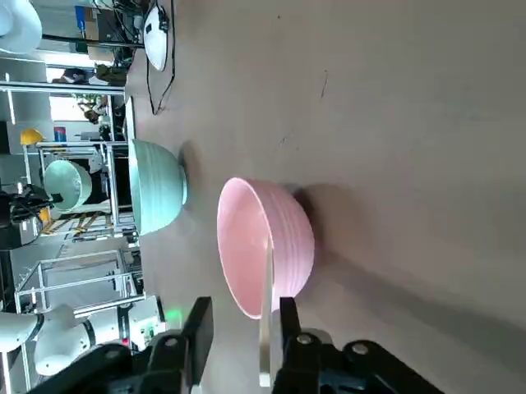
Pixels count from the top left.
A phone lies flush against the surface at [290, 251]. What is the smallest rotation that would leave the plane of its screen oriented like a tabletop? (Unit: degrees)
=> Approx. 72°.
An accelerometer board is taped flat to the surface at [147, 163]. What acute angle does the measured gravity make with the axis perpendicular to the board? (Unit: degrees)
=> Approx. 74°.
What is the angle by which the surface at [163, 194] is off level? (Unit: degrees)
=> Approx. 66°.
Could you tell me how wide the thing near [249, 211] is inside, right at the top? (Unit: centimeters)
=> Approx. 11.4 cm.
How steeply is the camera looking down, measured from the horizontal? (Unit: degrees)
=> Approx. 27°.
